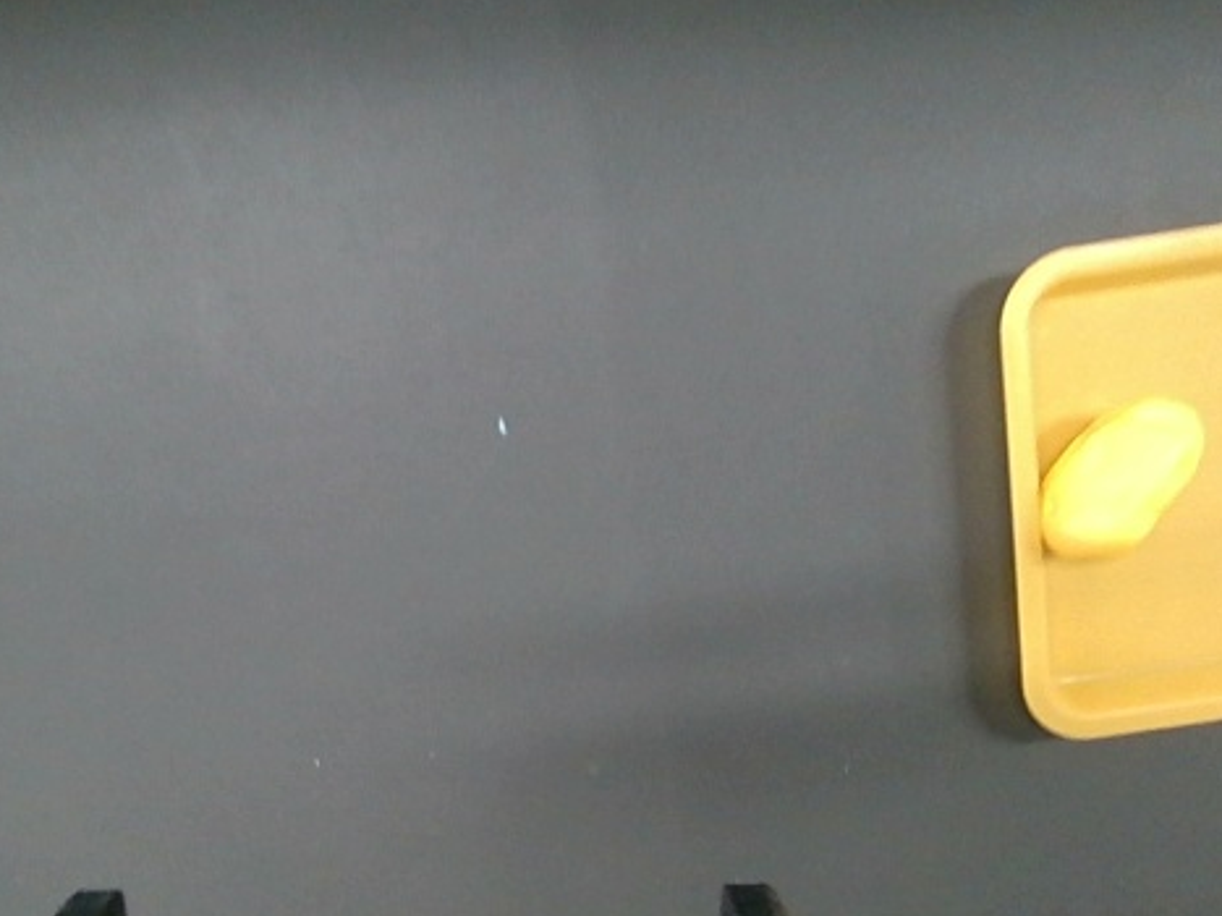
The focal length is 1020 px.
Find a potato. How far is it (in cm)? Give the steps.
Position in the image: (1121, 475)
Opposite edges: (1078, 437), (1161, 520)
Apparent size = sqrt((1161 - 1078)^2 + (520 - 437)^2) = 117 px
True size ≈ 5.7 cm
Depth = focal length * true size / apparent size = 1020 * 5.7 / 117 = 49.7 cm
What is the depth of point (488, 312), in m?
0.546
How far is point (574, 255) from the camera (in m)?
0.541
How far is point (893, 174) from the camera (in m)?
0.533
